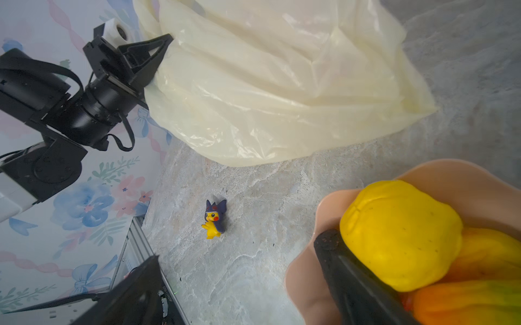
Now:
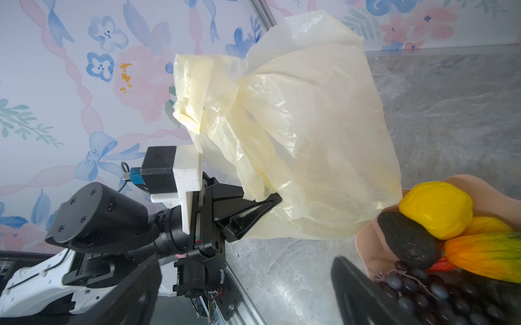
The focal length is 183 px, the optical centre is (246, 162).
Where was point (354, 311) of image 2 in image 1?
on the gripper
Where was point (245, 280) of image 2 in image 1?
[189, 311]
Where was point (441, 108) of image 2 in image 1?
[408, 33]
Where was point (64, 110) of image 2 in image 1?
out of view
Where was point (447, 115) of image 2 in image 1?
[418, 44]
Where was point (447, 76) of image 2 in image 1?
out of view
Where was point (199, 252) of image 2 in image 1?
moved
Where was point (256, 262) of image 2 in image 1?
[197, 288]
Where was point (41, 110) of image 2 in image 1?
out of view
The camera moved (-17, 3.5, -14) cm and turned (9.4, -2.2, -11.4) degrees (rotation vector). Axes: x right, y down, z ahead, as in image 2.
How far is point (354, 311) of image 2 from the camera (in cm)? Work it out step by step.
Match in image 1: it moves with the camera, so can't triangulate
Estimated depth ≈ 7.8 cm
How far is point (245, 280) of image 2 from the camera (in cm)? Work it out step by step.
Match in image 1: (189, 311)
Lens distortion: small, but non-square pixels can throw off triangulation
Estimated depth ≈ 48.7 cm
